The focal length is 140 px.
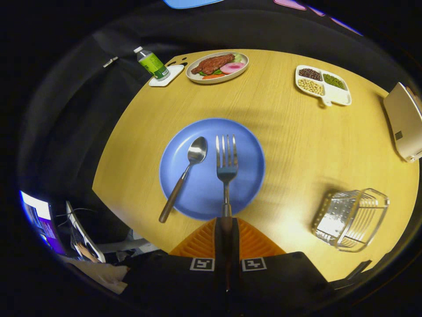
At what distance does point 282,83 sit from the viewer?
0.292 metres

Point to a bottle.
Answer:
[151,64]

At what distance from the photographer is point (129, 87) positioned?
0.703 m

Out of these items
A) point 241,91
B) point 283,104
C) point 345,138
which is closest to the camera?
point 345,138

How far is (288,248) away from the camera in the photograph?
6.79 inches

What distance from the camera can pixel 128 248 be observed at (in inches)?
30.01

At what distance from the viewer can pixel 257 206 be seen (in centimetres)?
21.9

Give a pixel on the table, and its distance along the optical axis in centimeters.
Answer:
(295, 145), 23.2 centimeters

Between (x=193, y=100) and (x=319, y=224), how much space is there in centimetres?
42.4

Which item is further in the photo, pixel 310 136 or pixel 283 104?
pixel 283 104

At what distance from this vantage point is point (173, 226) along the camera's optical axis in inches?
10.17

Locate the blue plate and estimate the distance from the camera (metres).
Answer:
(247, 145), 0.253 metres

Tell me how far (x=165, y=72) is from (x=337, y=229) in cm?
68.9

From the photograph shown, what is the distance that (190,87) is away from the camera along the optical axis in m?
0.388

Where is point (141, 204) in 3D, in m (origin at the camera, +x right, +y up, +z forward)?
(-0.169, -0.123, 0.301)

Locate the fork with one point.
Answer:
(226, 165)

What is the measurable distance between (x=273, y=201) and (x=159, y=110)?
0.395 meters

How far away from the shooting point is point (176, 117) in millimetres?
351

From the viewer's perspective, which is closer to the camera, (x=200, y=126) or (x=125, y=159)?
(x=200, y=126)

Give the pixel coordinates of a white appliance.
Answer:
(407, 123)

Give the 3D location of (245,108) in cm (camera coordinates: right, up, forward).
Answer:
(7.3, 12.8, 29.6)

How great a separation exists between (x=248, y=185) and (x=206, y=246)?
160mm

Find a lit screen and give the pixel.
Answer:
[38,218]
